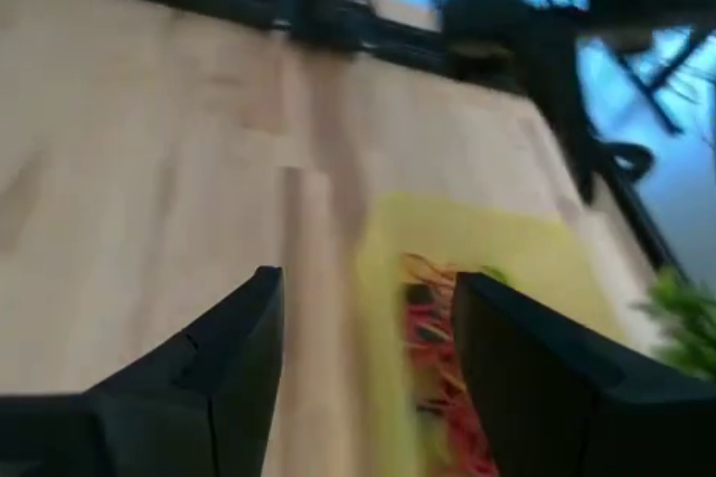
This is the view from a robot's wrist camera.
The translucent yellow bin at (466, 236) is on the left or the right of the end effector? For the translucent yellow bin at (466, 236), it's right.
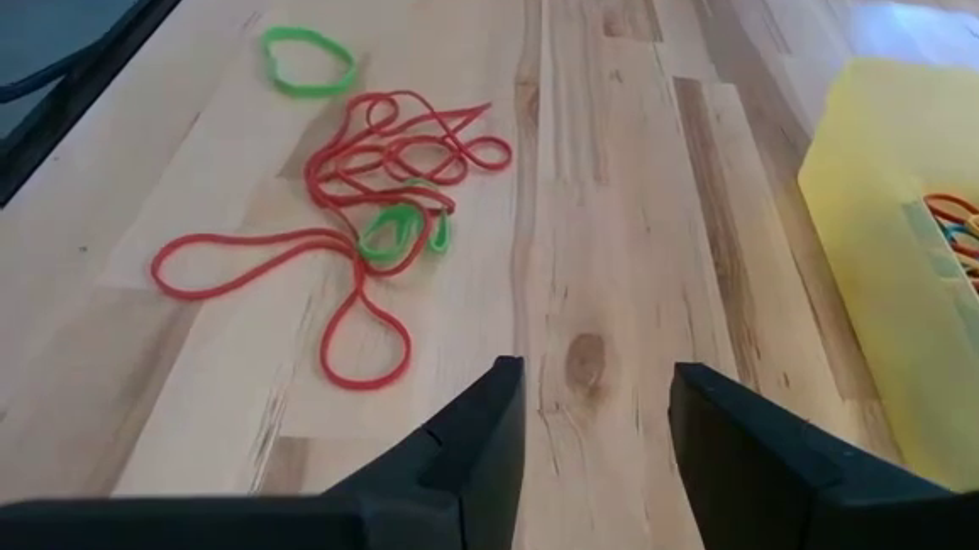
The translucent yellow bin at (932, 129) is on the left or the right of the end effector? For the translucent yellow bin at (932, 129), it's right.
